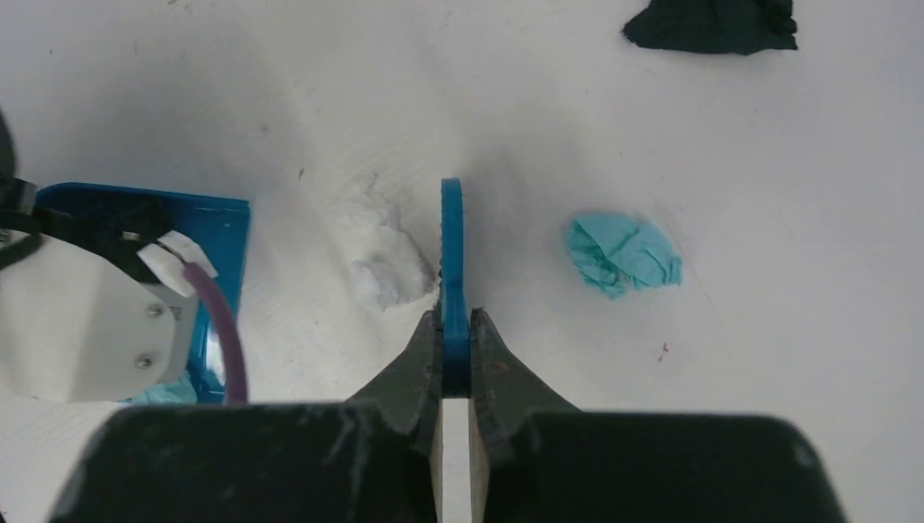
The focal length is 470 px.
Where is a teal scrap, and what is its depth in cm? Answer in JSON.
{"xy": [621, 254], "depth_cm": 24.7}
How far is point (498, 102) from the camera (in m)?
0.265
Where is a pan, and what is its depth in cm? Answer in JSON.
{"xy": [223, 213], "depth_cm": 27.8}
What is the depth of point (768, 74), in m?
0.253
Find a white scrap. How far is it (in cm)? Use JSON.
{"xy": [387, 267], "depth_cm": 27.2}
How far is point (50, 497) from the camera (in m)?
0.287
